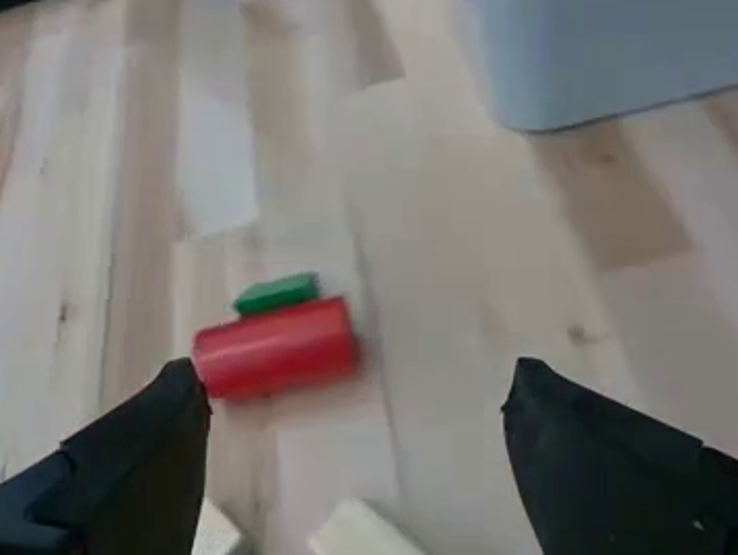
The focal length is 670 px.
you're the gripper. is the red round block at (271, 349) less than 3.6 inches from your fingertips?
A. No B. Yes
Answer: A
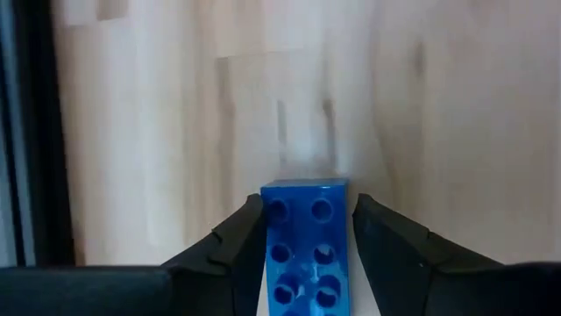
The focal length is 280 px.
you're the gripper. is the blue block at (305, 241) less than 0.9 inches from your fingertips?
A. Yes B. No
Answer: A
